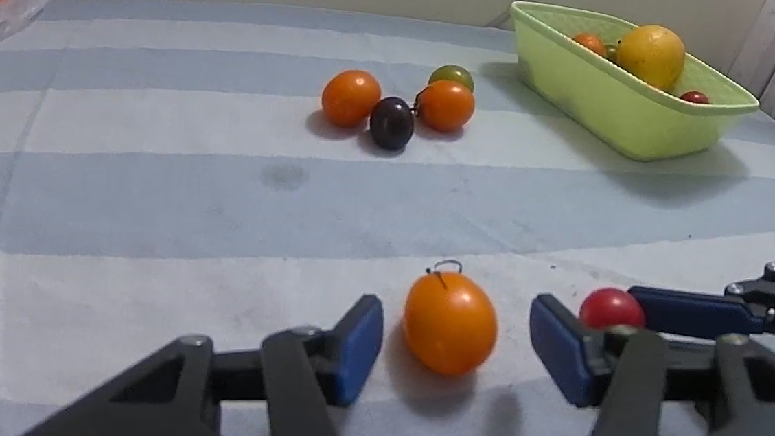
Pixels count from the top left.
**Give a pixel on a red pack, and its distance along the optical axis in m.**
This image doesn't seem to have a red pack in it.

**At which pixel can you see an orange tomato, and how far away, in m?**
(451, 324), 0.14m

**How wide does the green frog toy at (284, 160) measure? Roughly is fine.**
This image doesn't seem to have a green frog toy in it.

